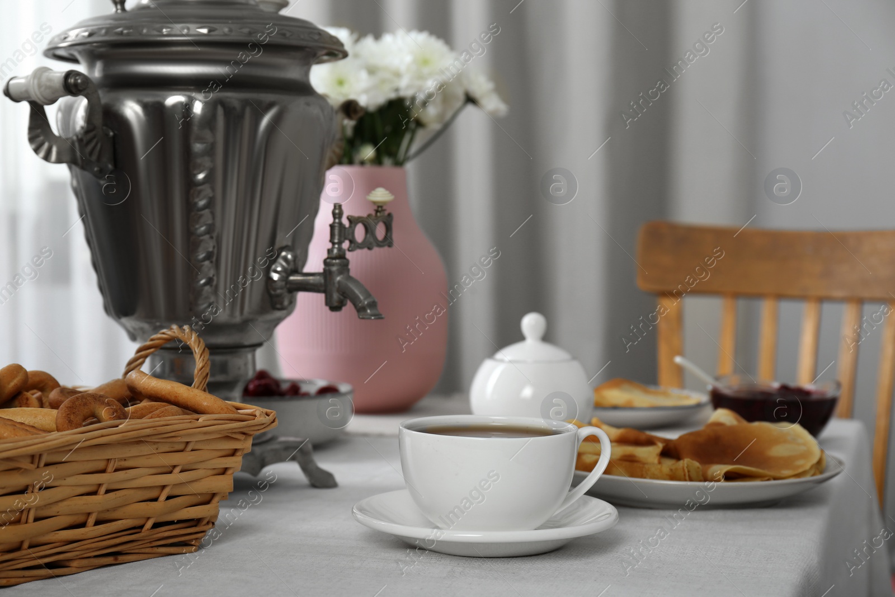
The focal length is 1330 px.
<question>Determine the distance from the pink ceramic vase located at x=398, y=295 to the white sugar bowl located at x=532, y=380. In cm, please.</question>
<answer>23.9 cm</answer>
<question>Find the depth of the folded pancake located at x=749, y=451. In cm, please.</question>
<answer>91.6 cm</answer>
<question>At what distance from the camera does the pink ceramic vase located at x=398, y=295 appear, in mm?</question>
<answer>1216 mm</answer>
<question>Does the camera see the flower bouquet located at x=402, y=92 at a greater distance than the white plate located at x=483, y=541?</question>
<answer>yes</answer>
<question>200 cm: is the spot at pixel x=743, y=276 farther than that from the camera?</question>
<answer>no</answer>
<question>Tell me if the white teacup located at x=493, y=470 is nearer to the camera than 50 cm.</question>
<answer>no</answer>
